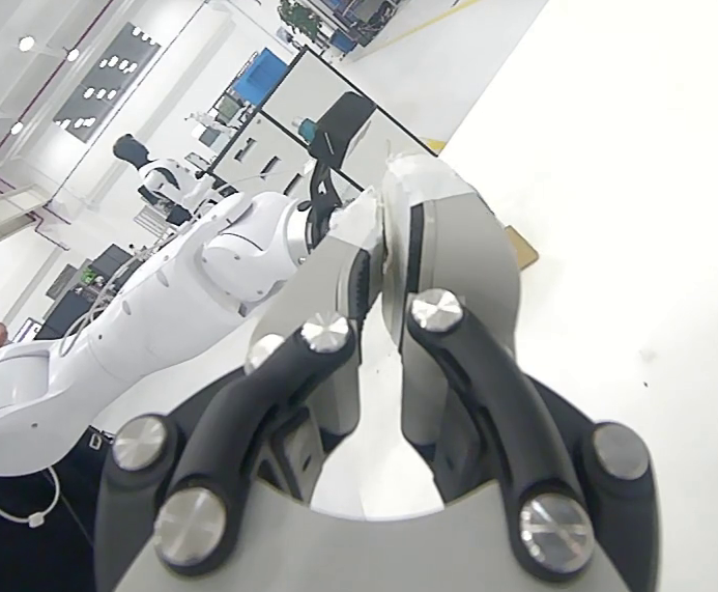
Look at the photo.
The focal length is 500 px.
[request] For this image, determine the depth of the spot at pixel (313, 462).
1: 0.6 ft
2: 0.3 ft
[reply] 2
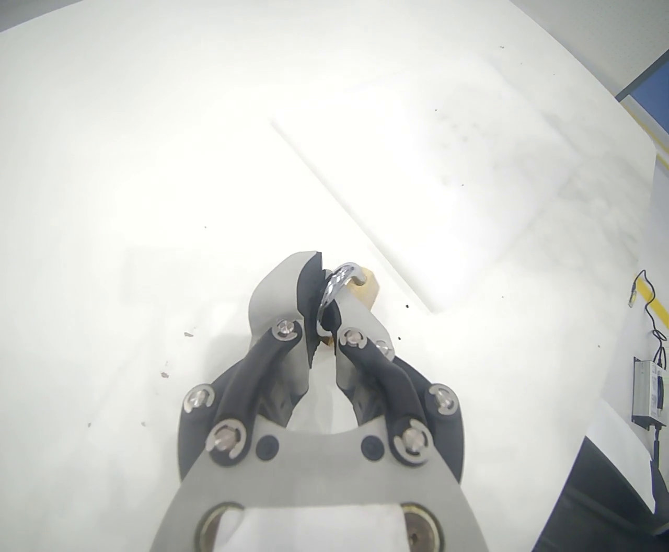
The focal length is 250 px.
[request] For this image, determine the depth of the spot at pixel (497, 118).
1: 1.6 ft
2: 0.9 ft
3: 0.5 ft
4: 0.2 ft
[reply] 2
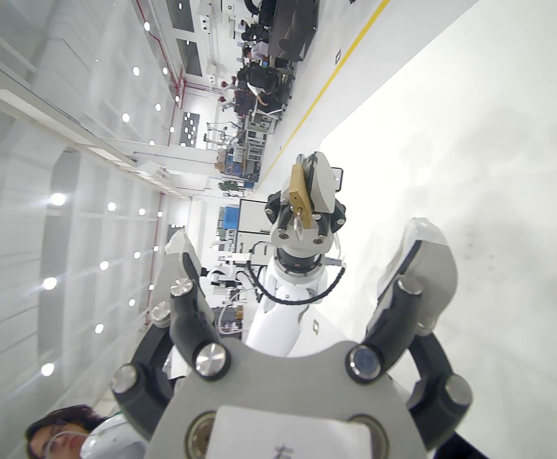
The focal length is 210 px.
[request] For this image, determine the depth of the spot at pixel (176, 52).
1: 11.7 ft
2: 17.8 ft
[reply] 2
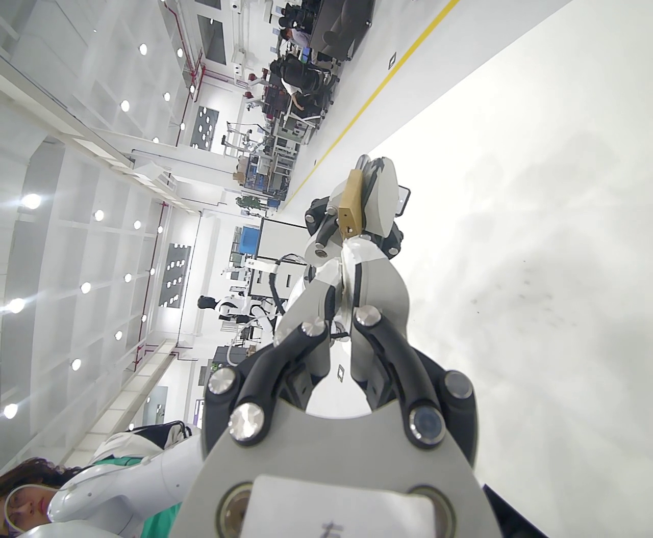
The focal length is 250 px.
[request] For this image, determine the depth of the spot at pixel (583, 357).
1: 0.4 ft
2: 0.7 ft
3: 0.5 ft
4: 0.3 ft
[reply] 2
